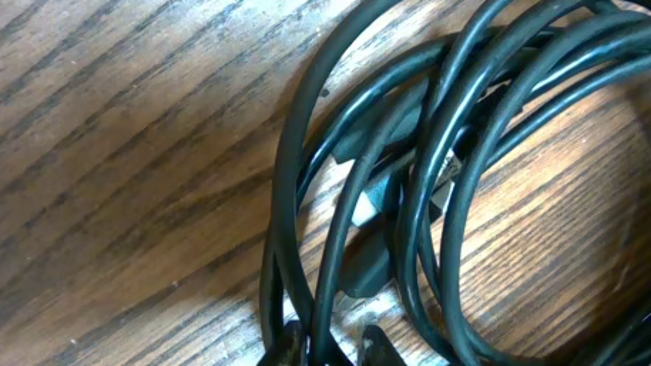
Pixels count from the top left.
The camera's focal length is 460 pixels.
<question>What depth would a depth sensor at the camera report for the spot at (2, 131)?</question>
<answer>It's about 3.4 inches away.</answer>
<question>Tell me how far into the scene the spot at (91, 321) sits, measured from the camera.</question>
<answer>About 3.9 inches from the camera.</answer>
<question>how far the spot at (2, 131) from the spot at (91, 321)</question>
<answer>Estimated: 1.7 inches.</answer>
<question>Tell me the distance between the spot at (344, 97) and the spot at (442, 249).</question>
<answer>approx 1.6 inches</answer>
<question>Estimate, in the real 3D scene, the distance from the spot at (504, 69) to the spot at (450, 121).</question>
<answer>About 0.7 inches apart.</answer>
